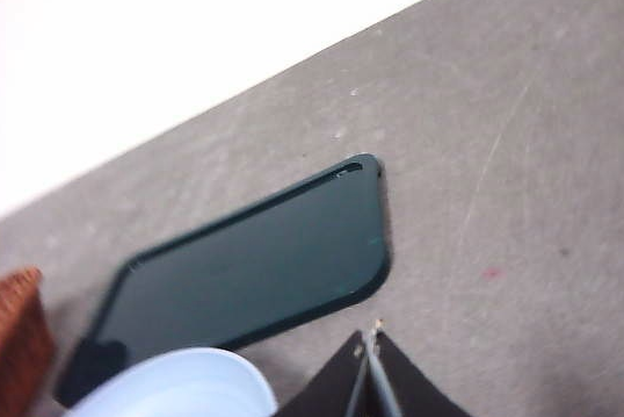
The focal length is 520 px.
Considering only the image's vertical axis, the way the black tray seen at (247, 263) lies from the plate seen at (161, 414) is up.
For horizontal centring in the image, the plate seen at (161, 414) has to move to the right.
